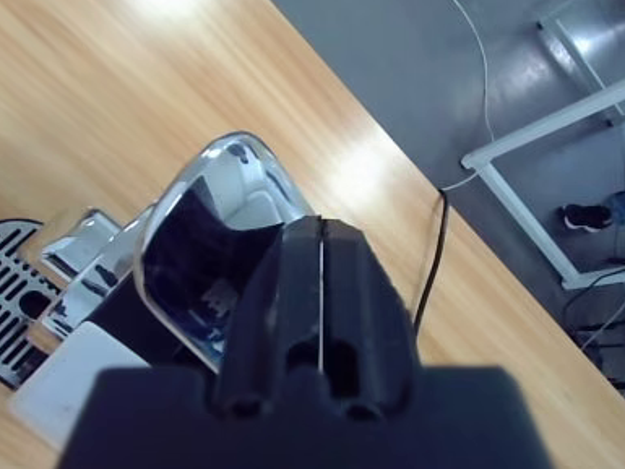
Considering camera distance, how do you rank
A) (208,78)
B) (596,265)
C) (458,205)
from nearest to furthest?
(208,78) < (458,205) < (596,265)

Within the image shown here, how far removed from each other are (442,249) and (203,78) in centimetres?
29.7

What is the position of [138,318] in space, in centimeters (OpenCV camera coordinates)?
(-4.8, 2.3, 13.2)

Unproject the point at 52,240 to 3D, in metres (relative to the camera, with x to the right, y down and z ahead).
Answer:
(-0.087, 0.002, 0.159)

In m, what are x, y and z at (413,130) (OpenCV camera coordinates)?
(0.367, -0.378, 1.787)

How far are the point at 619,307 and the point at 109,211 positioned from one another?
246.5 centimetres

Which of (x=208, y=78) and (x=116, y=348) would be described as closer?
(x=116, y=348)

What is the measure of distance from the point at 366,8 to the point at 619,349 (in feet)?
5.588

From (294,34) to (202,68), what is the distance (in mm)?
121

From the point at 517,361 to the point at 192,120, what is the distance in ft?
1.439

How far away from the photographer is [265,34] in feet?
1.561

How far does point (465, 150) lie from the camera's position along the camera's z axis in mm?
1931

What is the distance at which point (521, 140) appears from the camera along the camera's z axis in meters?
1.720

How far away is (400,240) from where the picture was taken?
50.3cm

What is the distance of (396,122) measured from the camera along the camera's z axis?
5.722 feet

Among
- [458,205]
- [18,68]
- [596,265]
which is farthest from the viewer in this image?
[596,265]

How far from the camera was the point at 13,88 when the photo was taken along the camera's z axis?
33.3 cm

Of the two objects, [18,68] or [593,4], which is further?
[593,4]

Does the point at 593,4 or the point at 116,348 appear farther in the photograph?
the point at 593,4

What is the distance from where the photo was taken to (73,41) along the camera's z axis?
36.7cm

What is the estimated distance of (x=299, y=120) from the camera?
471 mm

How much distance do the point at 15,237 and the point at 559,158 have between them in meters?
2.491

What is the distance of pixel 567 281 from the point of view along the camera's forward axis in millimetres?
2019
